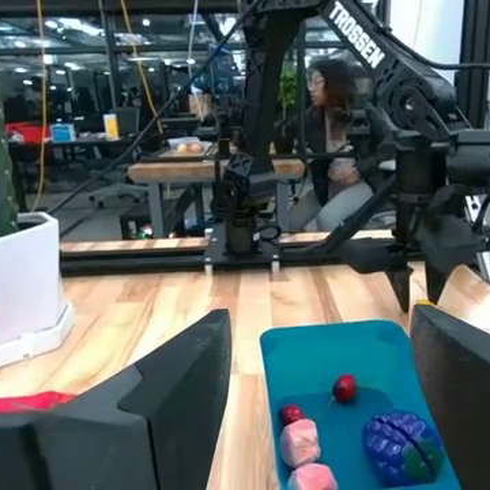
How far the fingers are from the cherry at (345,389)? Answer in a sentence. That's about 0.313 meters.
Up or down, and how much, to bring the fingers in line with the red cloth at (38,399) in the wrist camera picture? Tell me briefly. 0.216 meters down.
How far forward must the end effector still travel before its fingertips draw level with the red cloth at (38,399)? Tell me briefly. Around 0.238 meters forward.
